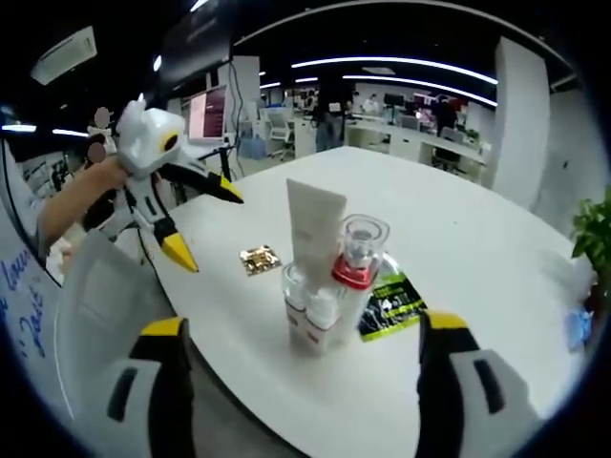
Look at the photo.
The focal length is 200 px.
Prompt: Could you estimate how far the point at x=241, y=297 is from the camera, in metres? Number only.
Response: 0.288

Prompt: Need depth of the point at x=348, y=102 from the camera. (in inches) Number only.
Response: 84.4

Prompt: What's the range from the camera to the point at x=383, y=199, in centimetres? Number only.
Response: 54.6

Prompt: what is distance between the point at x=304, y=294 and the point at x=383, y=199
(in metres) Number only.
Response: 0.467

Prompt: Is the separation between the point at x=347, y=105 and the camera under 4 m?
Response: Yes.

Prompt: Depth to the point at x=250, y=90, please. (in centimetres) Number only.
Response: 370.3

